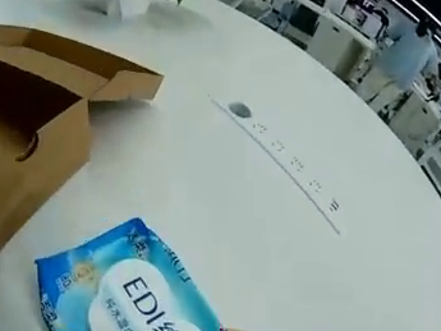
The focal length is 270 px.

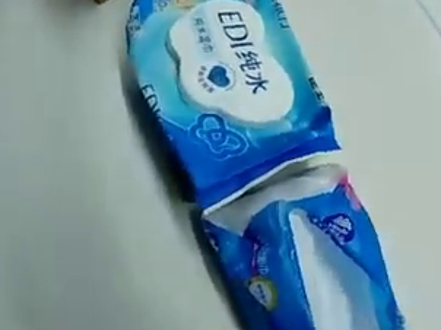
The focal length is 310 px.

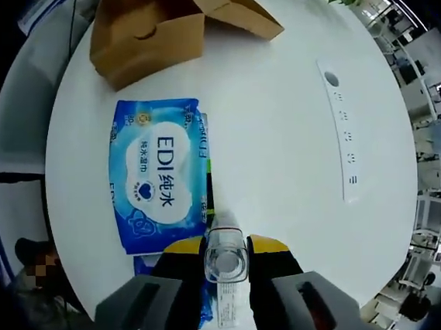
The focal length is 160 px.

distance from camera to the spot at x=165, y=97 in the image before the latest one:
0.184 m
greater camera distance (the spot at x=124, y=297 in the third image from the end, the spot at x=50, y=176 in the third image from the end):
The spot at x=50, y=176 in the third image from the end
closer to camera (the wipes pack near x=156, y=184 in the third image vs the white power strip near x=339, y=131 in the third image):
The wipes pack
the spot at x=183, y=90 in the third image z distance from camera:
0.215 m
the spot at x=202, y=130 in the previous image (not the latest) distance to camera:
0.178 m
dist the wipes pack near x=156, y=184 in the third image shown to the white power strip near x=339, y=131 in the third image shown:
0.306 m
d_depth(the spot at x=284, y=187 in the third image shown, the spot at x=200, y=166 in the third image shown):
0.045 m
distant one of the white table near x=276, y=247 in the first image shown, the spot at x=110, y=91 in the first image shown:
The white table near x=276, y=247 in the first image shown
